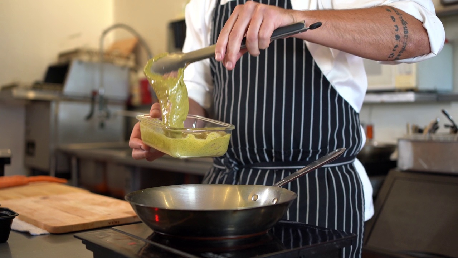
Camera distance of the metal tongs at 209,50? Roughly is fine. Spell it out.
One thousand one hundred forty-four millimetres
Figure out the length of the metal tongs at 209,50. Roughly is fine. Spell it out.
Three hundred ten millimetres
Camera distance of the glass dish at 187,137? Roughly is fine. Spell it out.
One thousand one hundred twenty-five millimetres
